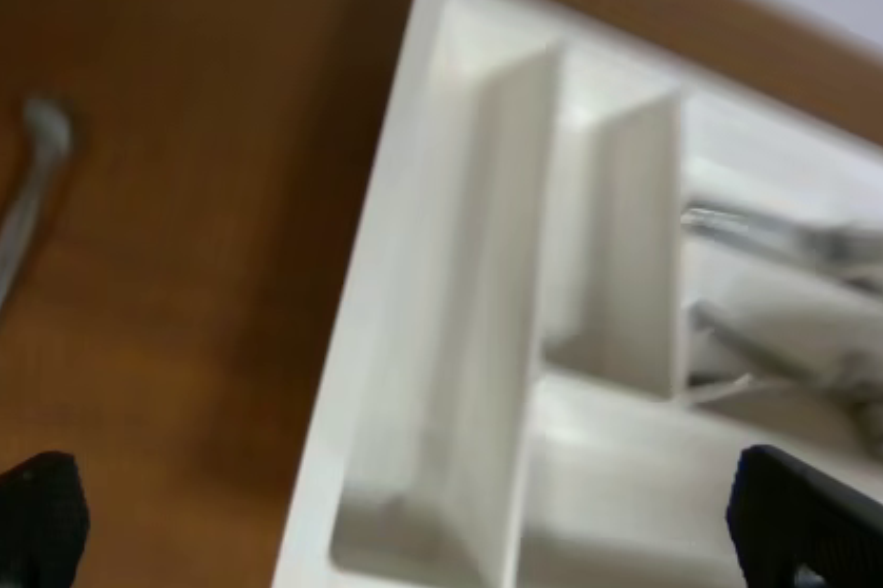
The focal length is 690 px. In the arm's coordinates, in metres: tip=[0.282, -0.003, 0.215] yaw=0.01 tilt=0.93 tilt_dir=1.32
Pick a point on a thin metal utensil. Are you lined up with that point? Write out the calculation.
Thin metal utensil: pixel (43, 114)
Where the gripper would land if lowered vertically: (230, 533)
Offset right in the picture ≈ -0.111 m
Offset up in the picture ≈ 0.184 m
Picture right, in the arm's axes = (cos(yaw), sin(yaw)) = (cos(0.01), sin(0.01)) = (1.000, 0.010)
Picture up, in the arm's axes = (-sin(yaw), cos(yaw)) = (-0.010, 1.000)
Move = offset right × picture right + offset up × picture up = -0.111 × (1.000, 0.010) + 0.184 × (-0.010, 1.000) = (-0.113, 0.183) m
Goal = tip + move = (0.282, -0.003) + (-0.113, 0.183) = (0.169, 0.180) m
Distance to move = √((-0.113)² + 0.183²) = 0.215 m
Lined up (within 0.02 m)? 0.215 ≥ 0.02, so no
